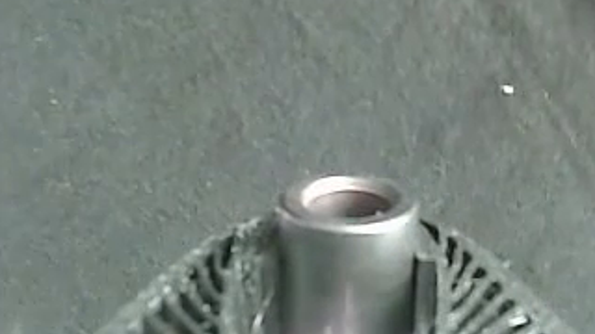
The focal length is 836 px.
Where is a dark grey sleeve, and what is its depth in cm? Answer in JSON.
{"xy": [343, 324], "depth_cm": 11.8}
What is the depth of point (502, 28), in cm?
30.0
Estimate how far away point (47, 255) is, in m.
0.279
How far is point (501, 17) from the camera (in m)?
0.300
